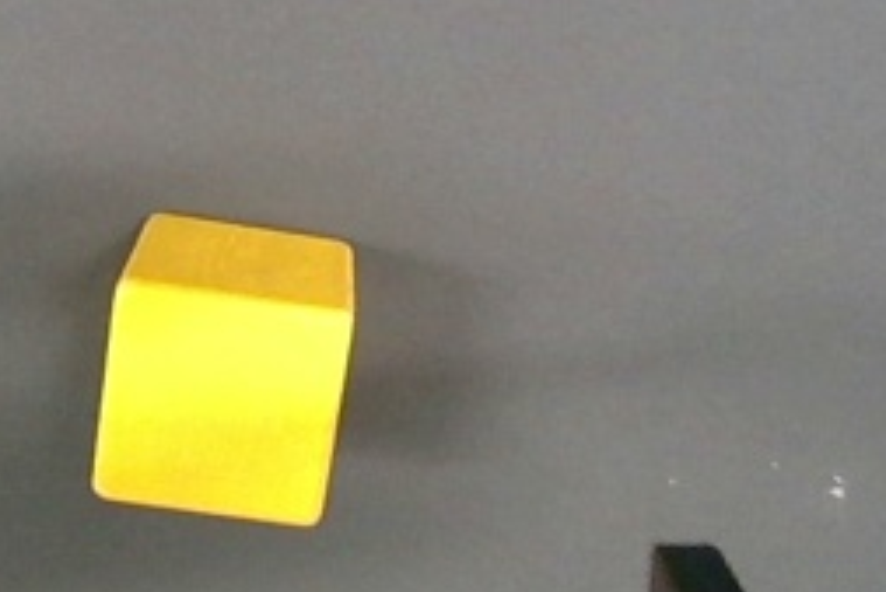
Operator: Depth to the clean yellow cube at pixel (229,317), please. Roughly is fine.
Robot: about 28 cm
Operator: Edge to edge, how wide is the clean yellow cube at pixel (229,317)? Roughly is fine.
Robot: about 5 cm
